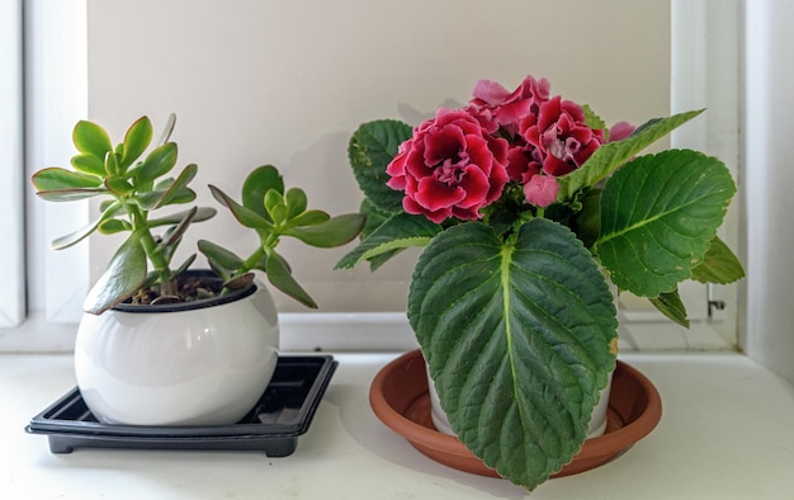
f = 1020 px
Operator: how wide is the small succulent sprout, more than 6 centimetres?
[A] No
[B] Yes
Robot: B
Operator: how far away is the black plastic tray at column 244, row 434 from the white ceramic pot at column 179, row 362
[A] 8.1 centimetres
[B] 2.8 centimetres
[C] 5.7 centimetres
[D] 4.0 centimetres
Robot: C
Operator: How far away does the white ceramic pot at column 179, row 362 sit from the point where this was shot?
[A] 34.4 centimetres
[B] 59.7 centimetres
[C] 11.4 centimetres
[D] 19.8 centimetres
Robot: B
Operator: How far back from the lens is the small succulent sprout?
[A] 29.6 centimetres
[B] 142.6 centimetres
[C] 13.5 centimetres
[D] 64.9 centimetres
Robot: D
